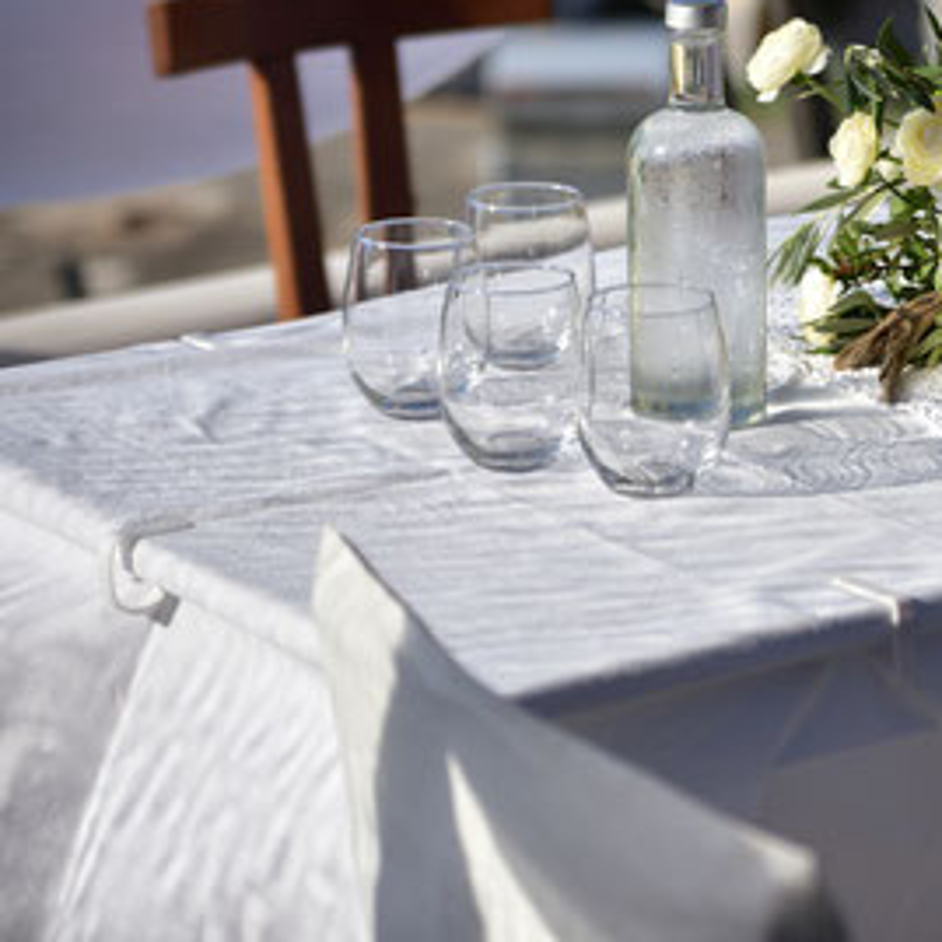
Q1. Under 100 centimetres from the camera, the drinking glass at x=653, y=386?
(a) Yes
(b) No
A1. b

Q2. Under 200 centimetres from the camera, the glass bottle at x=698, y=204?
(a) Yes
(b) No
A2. b

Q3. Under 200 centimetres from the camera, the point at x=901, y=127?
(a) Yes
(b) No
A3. b

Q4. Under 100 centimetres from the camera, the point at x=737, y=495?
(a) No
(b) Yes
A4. a

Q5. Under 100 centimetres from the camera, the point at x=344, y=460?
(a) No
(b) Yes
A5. a

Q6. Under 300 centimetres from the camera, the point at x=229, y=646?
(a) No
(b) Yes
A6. b

